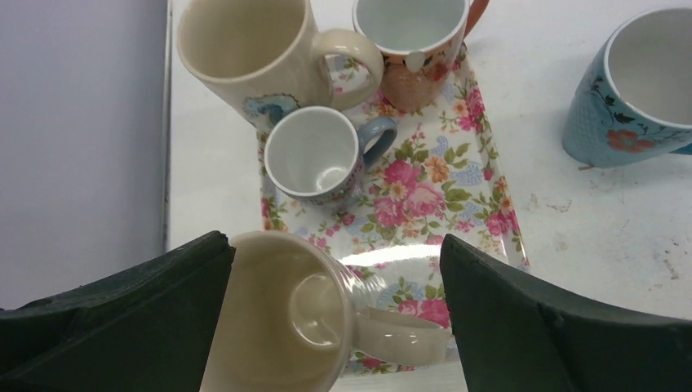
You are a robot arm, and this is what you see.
### The floral tray at pixel column 436, row 193 is the destination. Which way should the light blue cup at pixel column 627, row 126 be pushed: left or right?
left

### Is the straight-line separation between the salmon-pink cup at pixel column 416, row 28 and the gripper's fingertips more than 11 inches? Reply YES or NO.
NO

### Does the light blue cup at pixel column 627, row 126 have to move farther from or closer to the camera to get to the floral tray at pixel column 436, row 193?
farther

